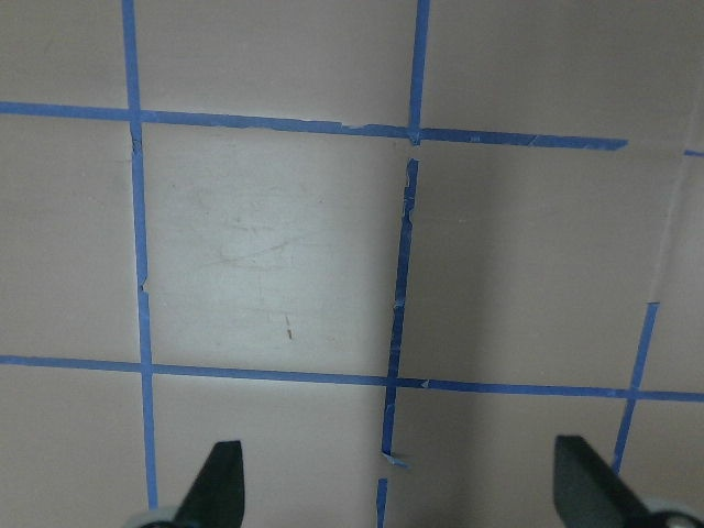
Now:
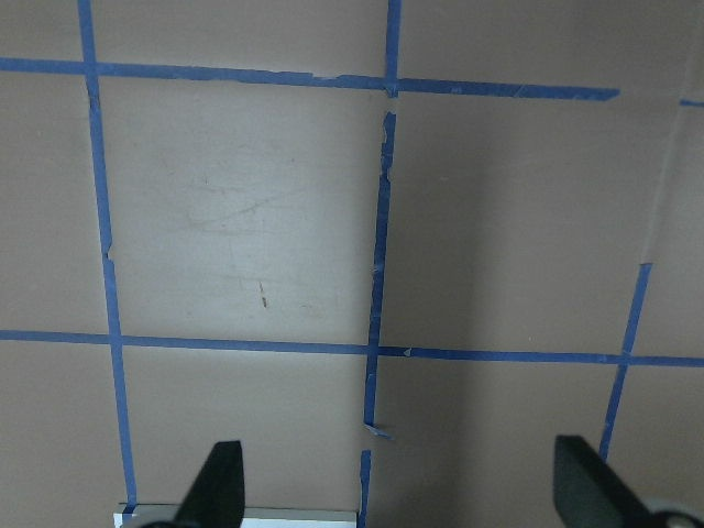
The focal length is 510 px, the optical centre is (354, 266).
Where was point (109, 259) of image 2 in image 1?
[144, 291]
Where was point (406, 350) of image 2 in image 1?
[424, 382]
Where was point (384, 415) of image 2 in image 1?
[401, 444]
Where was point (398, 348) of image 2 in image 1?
[416, 380]
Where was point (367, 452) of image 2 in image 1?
[384, 480]
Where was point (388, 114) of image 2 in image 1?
[411, 161]
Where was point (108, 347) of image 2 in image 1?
[139, 374]
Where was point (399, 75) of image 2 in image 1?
[422, 125]
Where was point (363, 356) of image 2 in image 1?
[382, 387]
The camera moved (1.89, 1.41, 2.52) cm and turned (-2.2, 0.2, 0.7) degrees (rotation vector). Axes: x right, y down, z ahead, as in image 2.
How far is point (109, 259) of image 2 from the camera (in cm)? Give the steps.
In image 1: (144, 291)
Lens distortion: small
Corrected for the turn = (144, 291) rotated by (2.2, -0.2, -0.7) degrees = (142, 274)
Disparity in x = 142 − 109 = 33 px
Pixels from centre = 142 − 354 = -212 px
Depth = (focal length × move right − pixels from centre × move ahead) ÷ disparity = (510 × 1.89 − (-212) × 2.52) ÷ 33 = (963.9 − (-534.24)) ÷ 33 = 1498.14 ÷ 33 = 45.4 cm
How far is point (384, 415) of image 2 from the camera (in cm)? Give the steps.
In image 1: (401, 444)
Lens distortion: small
Corrected for the turn = (401, 444) rotated by (2.2, -0.2, -0.7) degrees = (401, 422)
Disparity in x = 401 − 384 = 17 px
Pixels from centre = 401 − 354 = 47 px
Depth = (focal length × move right − pixels from centre × move ahead) ÷ disparity = (510 × 1.89 − 47 × 2.52) ÷ 17 = (963.9 − 118.44) ÷ 17 = 845.46 ÷ 17 = 49.7 cm
